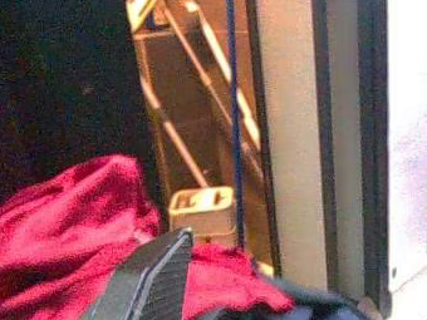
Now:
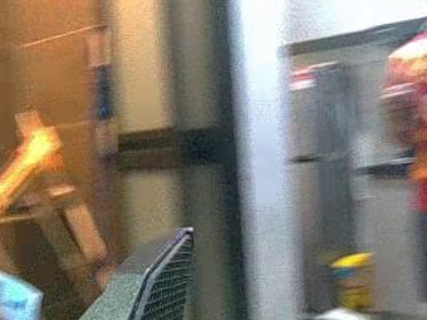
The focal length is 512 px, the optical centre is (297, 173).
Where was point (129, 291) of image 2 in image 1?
on the gripper
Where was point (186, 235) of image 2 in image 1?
on the gripper
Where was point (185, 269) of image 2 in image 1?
on the gripper
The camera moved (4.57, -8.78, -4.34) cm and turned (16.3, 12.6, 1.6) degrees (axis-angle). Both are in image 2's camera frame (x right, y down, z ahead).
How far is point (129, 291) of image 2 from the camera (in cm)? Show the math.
In image 1: it moves with the camera, so can't triangulate
Depth ~ 8.0 cm
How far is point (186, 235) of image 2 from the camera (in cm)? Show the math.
In image 1: it moves with the camera, so can't triangulate
Depth ~ 10.0 cm
